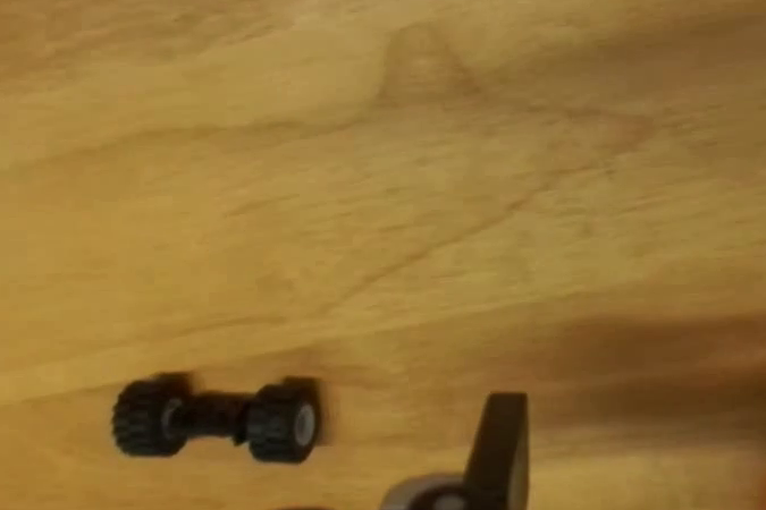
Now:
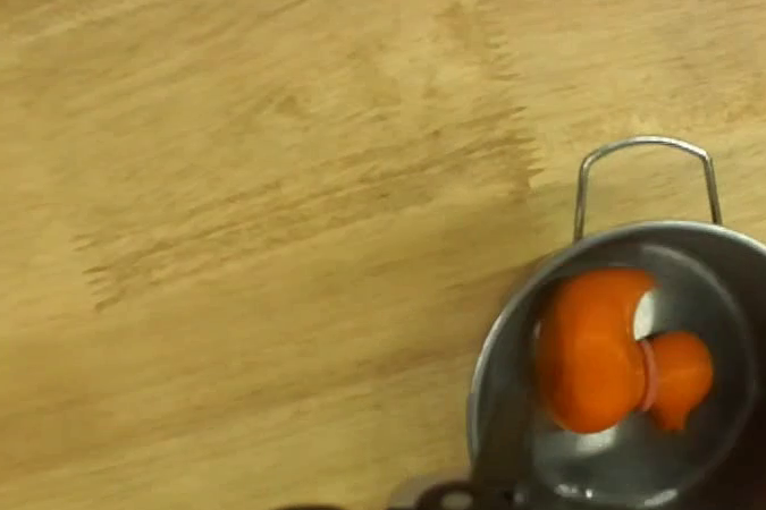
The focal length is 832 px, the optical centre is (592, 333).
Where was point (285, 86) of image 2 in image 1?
out of view
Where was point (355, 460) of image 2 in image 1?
out of view
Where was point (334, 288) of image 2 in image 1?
out of view
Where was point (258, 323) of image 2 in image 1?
out of view
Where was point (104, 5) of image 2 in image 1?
out of view
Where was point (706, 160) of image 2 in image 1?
out of view
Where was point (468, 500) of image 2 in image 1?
on the gripper
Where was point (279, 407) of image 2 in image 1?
out of view
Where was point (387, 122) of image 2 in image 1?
out of view
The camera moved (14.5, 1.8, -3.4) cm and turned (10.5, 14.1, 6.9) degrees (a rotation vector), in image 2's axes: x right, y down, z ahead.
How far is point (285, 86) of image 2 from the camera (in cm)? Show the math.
In image 1: out of view, so can't triangulate
Depth ~ 24.0 cm
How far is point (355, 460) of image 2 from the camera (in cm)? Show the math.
In image 1: out of view, so can't triangulate
Depth ~ 25.6 cm
